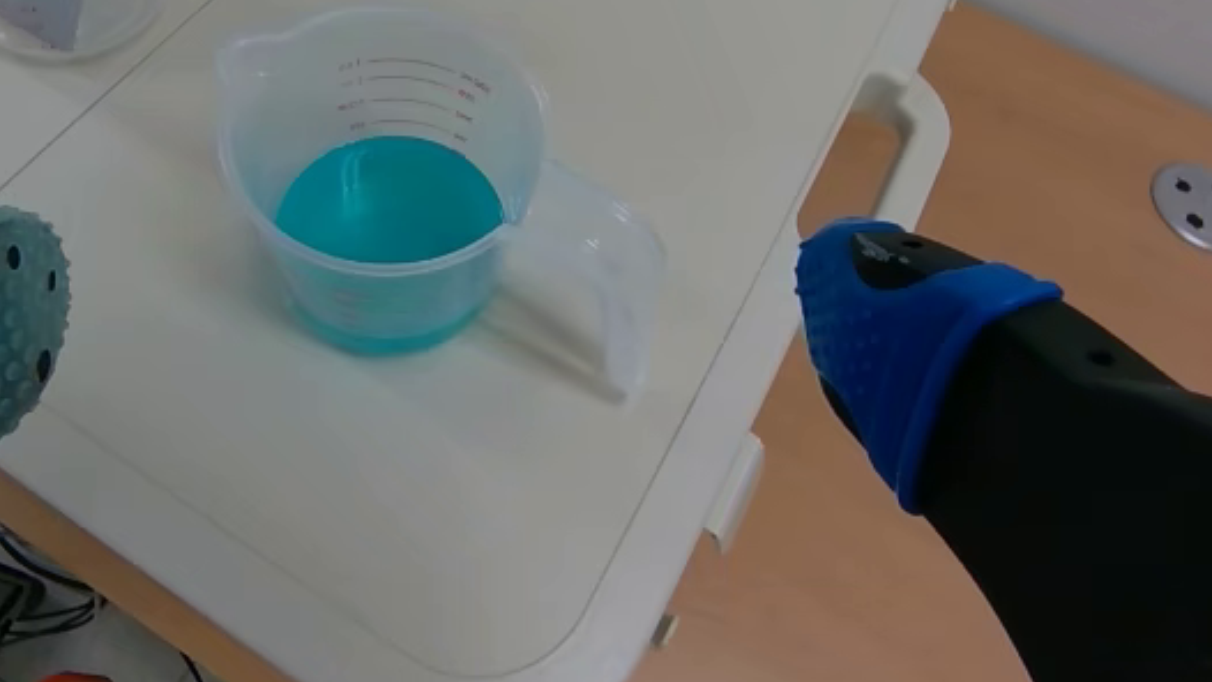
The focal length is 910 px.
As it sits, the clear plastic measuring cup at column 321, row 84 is 3.3 in tall.
